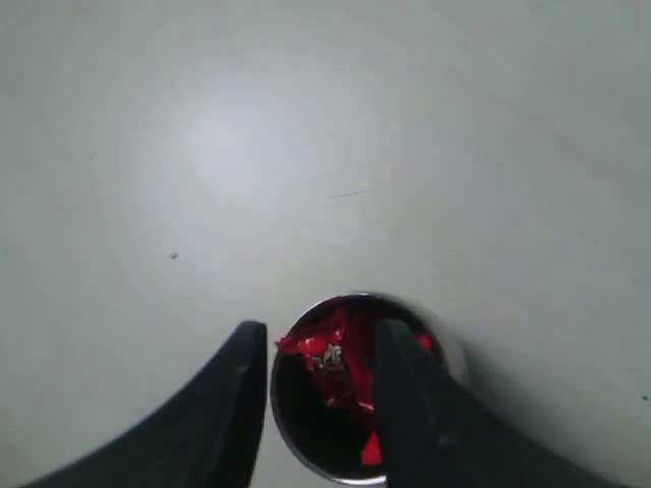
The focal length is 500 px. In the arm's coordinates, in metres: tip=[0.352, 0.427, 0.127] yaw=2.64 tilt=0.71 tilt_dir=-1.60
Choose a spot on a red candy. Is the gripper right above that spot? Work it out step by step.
Red candy: at (332, 358)
Spot straight below the gripper: (421, 357)
Offset right in the image ~ -0.021 m
Offset up in the image ~ 0.000 m
Image right, in the arm's axes = (cos(yaw), sin(yaw)) = (cos(2.64), sin(2.64)) = (-0.877, 0.481)
Image up, in the arm's axes = (-sin(yaw), cos(yaw)) = (-0.481, -0.877)
Move = offset right * image right + offset up * image up = -0.021 * (-0.877, 0.481) + 0.000 * (-0.481, -0.877) = (0.018, -0.010) m
Target = tip + move = (0.352, 0.427) + (0.018, -0.010) = (0.370, 0.417) m
Distance to move = sqrt(0.018**2 + (-0.010)**2) = 0.021 m
Lined up (within 0.02 m)? 0.021 >= 0.02, so no
